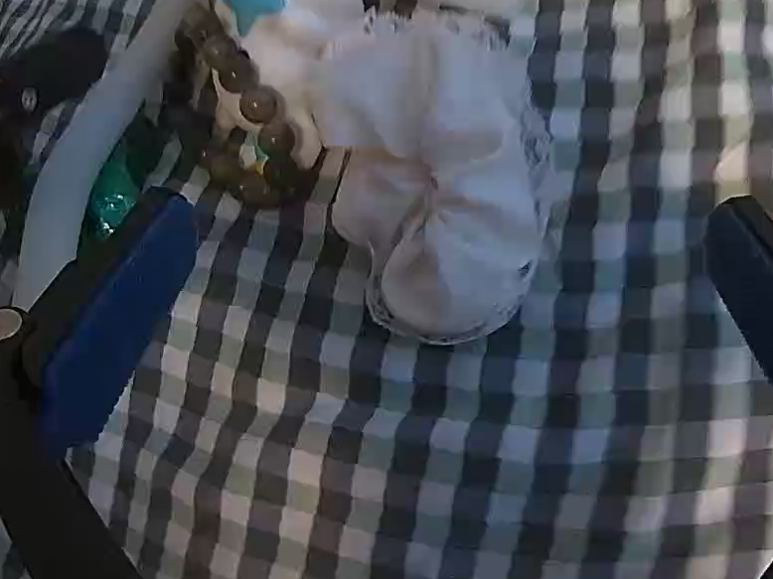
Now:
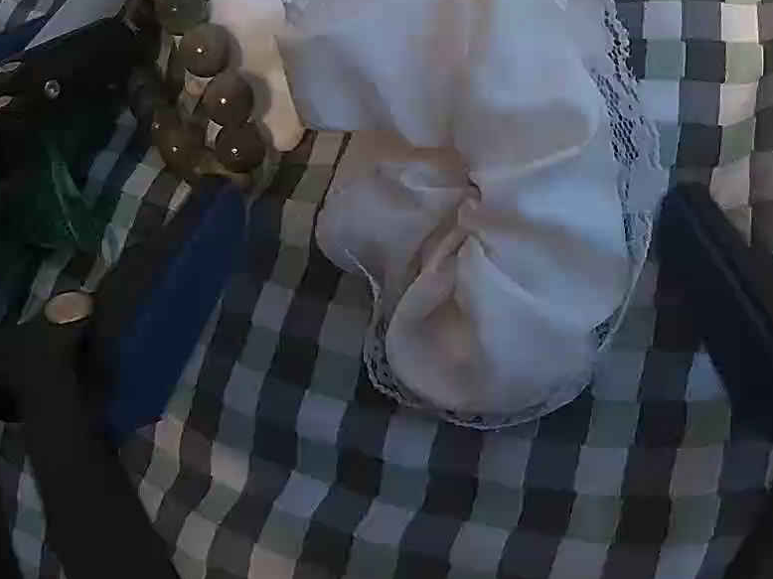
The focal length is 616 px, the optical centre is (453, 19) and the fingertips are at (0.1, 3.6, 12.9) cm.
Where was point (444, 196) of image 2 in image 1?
[415, 188]
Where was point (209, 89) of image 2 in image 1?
[262, 132]
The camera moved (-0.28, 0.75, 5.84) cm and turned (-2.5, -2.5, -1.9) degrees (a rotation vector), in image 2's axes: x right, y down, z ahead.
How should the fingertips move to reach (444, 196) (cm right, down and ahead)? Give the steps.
In image 1: (415, 188)
Lens distortion: too large to triangulate
Depth ≈ 9.8 cm
Right of the camera = (x - centre x) * depth / focal length = (444 - 453) * 9.8 / 616 = -0.1 cm
Down from the camera = (y - centre y) * depth / focal length = (196 - 19) * 9.8 / 616 = 2.8 cm
Offset = (right, down, depth) - fingertips = (-0.1, 2.8, 9.8) - (0.1, 3.6, 12.9) = (-0.2, -0.8, -3.1) cm
Is that point where the fingertips would close? maybe
